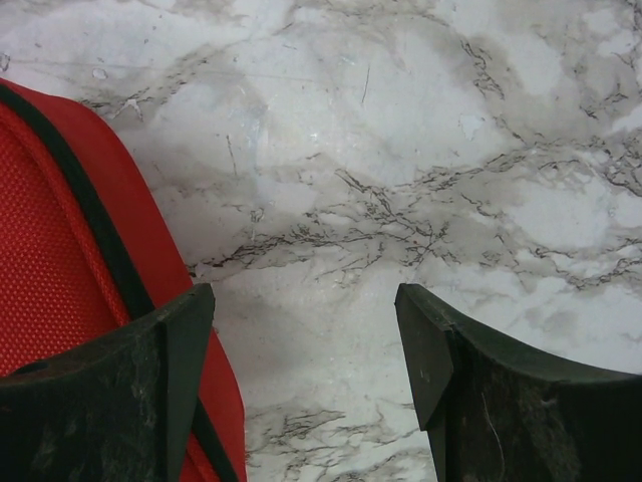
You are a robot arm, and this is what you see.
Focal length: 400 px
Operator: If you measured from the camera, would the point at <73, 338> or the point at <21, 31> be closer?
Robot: the point at <73, 338>
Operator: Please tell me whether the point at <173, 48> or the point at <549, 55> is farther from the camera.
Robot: the point at <549, 55>
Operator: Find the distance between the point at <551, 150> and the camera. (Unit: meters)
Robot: approximately 0.249 m
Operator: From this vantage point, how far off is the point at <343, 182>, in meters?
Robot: approximately 0.226 m
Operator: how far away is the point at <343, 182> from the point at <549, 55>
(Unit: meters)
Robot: approximately 0.148 m
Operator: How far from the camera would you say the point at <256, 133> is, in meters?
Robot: approximately 0.211 m
